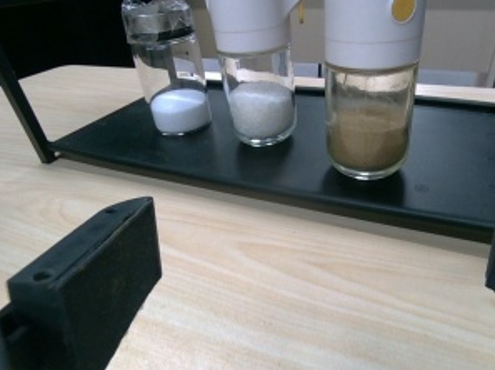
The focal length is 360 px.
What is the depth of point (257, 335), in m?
0.175
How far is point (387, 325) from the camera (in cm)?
17.6
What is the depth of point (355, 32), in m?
0.203
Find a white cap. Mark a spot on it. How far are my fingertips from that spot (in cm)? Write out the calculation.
Where the fingertips would meet: pixel (316, 208), depth ≈ 11.2 cm
White cap: pixel (375, 15), depth ≈ 19.5 cm
Forward = object depth − fingertip depth = 19.5 − 11.2 = 8.3 cm
Right of the fingertips ≈ 3.9 cm
Down from the fingertips ≈ -9.9 cm
Total distance = √(forward² + right² + down²) = √(8.3² + 3.9² + (-9.9)²) = 13.5 cm
